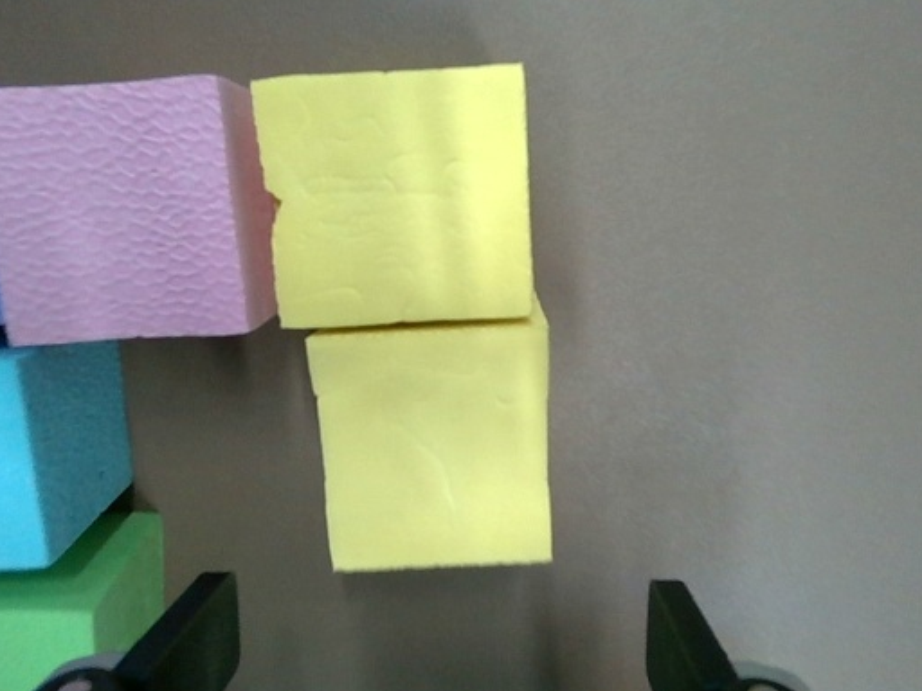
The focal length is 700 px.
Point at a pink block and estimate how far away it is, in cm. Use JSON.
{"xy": [128, 207], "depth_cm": 16.1}
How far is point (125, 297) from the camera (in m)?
0.165
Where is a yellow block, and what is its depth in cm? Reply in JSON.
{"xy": [397, 171], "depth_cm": 16.2}
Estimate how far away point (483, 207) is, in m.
0.163
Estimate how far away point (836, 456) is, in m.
0.237
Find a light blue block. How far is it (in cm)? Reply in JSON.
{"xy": [17, 432], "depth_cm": 17.8}
